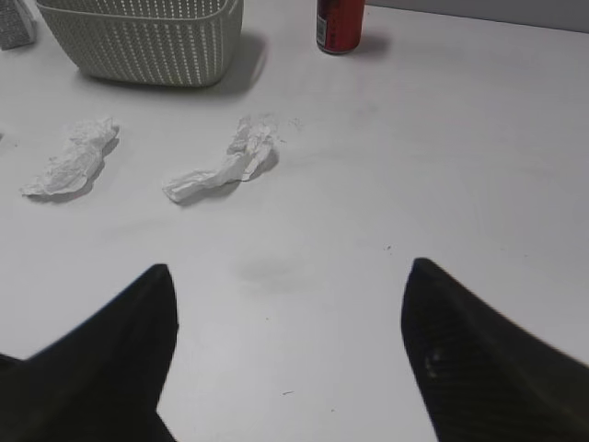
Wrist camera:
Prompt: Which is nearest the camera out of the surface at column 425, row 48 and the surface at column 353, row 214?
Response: surface at column 353, row 214

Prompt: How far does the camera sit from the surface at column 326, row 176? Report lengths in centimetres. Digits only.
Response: 43.6

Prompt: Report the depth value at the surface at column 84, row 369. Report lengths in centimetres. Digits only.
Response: 7.3

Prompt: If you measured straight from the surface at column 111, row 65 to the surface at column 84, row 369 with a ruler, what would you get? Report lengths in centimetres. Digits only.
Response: 49.6

